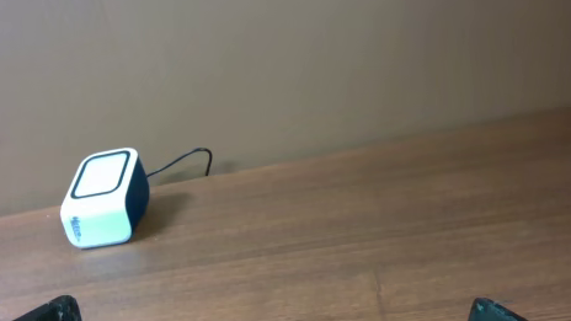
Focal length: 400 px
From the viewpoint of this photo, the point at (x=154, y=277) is 43 centimetres away.
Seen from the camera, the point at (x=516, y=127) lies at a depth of 59 centimetres.
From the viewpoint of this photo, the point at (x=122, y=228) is 49 centimetres away.
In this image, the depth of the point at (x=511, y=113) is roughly 62 centimetres.
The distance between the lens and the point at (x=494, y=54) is 58 centimetres.
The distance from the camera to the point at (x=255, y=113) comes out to 61 centimetres.
